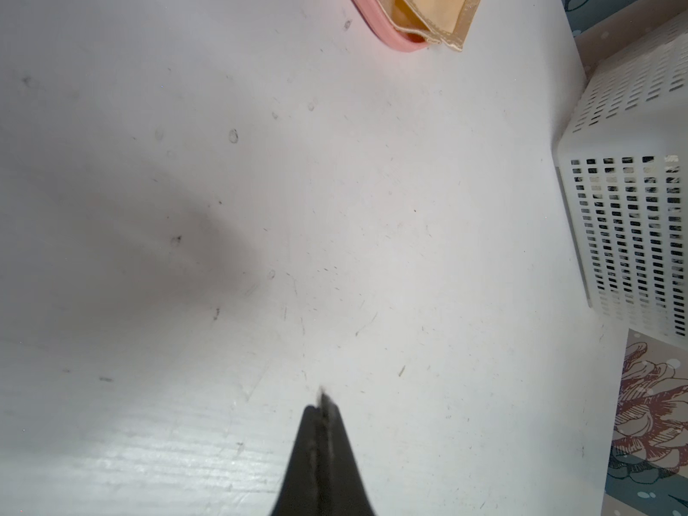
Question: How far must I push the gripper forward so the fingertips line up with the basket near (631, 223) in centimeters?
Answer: 22.3

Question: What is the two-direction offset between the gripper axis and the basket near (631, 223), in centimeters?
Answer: 33.1 to the right, 2.4 down

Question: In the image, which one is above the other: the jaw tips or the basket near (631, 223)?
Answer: the basket near (631, 223)

